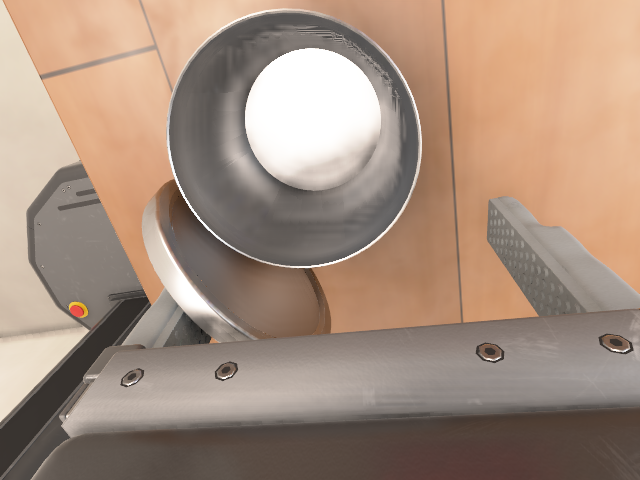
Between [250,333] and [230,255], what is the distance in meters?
0.039

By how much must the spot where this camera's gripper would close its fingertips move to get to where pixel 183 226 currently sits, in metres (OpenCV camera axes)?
(-0.067, -0.003, -0.029)

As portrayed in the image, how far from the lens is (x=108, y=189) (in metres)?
0.221

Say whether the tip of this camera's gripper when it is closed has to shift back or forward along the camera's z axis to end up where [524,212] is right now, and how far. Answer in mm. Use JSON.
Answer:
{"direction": "back", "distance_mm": 29}

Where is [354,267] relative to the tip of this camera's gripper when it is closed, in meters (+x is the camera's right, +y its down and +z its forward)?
(0.005, 0.019, 0.068)

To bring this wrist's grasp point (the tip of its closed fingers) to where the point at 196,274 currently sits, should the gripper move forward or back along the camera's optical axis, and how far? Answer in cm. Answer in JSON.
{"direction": "back", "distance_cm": 4.6}

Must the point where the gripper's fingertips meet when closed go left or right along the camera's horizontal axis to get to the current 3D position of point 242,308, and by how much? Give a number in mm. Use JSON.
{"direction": "left", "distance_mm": 43}

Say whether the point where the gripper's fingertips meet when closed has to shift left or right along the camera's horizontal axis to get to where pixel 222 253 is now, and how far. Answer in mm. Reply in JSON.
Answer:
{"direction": "left", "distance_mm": 54}

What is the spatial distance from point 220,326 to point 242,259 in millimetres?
40

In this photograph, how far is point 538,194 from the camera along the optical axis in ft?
0.664

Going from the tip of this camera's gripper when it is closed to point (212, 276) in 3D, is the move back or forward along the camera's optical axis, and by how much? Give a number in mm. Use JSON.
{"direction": "back", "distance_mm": 37}

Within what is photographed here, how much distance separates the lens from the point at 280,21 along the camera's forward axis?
117 millimetres

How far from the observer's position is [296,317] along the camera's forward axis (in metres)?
0.152

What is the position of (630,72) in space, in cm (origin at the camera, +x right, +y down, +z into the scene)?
(14.8, -8.0, 17.4)

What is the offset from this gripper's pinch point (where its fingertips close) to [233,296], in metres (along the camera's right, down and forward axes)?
(-0.047, 0.022, -0.035)

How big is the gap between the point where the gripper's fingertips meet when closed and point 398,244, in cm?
6.7

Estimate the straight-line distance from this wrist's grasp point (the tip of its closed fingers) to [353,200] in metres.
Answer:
0.024

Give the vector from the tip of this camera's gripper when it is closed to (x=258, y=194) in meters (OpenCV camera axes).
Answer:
(-0.047, -0.021, 0.020)

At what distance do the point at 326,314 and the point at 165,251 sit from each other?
0.082m

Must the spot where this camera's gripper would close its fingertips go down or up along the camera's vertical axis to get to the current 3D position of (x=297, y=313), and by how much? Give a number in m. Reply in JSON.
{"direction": "down", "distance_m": 0.033}
